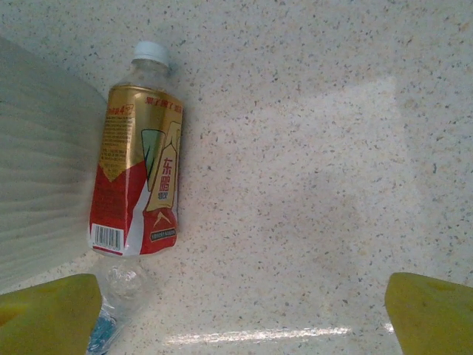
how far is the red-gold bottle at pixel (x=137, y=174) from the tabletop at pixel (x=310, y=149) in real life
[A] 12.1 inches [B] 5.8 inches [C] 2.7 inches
B
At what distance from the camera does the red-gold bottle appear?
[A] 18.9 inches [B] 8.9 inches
B
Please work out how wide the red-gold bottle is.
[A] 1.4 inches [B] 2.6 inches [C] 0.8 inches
B
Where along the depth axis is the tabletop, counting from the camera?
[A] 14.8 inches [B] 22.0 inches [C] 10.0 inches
C
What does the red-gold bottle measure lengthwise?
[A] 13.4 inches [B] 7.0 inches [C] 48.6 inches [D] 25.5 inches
B
